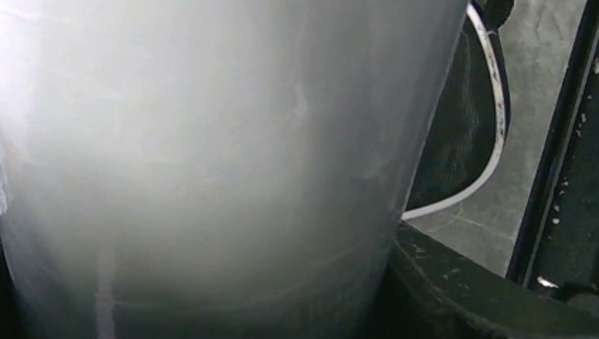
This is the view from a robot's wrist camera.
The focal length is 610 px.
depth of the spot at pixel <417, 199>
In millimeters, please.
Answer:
259 millimeters or so.
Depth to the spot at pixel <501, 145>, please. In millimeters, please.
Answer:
I'd estimate 250 millimeters.
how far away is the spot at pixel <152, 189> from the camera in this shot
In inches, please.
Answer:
It's about 2.6 inches away.
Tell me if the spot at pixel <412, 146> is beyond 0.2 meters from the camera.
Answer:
no
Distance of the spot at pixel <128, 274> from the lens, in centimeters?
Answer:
It's roughly 7.4 centimeters from the lens.
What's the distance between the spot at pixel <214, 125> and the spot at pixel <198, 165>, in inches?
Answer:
Looks like 0.2 inches.
